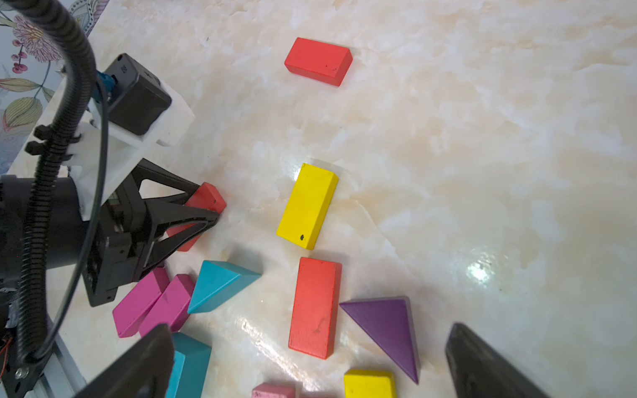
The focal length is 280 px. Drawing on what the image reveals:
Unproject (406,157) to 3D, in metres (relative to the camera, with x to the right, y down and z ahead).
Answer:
(0.068, -0.031, 0.221)

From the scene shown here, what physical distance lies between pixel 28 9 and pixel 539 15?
11.65 inches

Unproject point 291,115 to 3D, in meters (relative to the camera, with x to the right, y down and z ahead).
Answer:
(-0.026, -0.076, 0.268)

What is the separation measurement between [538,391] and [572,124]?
0.188 meters

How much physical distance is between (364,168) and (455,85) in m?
0.092

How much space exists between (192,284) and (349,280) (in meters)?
0.148

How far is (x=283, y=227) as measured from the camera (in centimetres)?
22.8

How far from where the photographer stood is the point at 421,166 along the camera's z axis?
0.215m

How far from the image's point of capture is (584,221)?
0.174 metres

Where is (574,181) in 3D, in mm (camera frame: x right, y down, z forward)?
(159, -11, 180)

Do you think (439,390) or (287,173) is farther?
(287,173)

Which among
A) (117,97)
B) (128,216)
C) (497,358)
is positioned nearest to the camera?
(497,358)

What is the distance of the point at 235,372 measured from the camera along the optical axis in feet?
0.755

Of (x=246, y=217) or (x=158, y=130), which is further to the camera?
(x=246, y=217)

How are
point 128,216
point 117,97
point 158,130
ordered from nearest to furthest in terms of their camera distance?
1. point 117,97
2. point 158,130
3. point 128,216

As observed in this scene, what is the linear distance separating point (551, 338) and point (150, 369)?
0.201 meters

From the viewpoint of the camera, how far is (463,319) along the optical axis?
184 mm

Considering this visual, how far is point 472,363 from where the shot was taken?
0.082 metres

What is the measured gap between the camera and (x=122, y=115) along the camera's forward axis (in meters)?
0.147

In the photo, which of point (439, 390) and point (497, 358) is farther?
point (439, 390)

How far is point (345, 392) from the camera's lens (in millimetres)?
184

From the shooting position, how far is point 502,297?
180 mm

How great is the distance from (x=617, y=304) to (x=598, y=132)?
9.6cm
